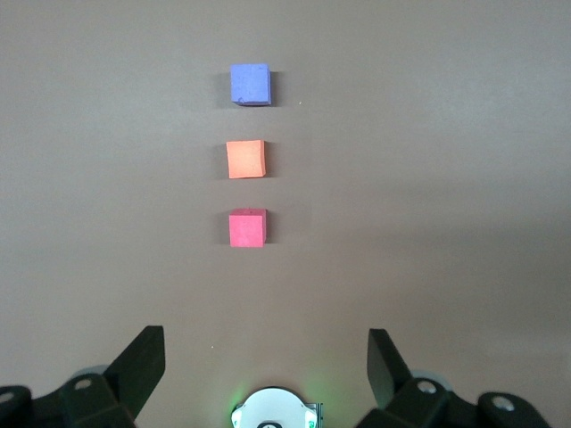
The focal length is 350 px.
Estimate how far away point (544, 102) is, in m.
0.614
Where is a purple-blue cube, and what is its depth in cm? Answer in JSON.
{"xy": [248, 78], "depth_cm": 56.5}
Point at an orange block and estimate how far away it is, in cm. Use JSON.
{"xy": [246, 160], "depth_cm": 58.8}
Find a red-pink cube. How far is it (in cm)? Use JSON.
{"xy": [246, 220], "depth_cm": 61.8}
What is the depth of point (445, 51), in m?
0.600
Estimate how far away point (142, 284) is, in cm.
71.5
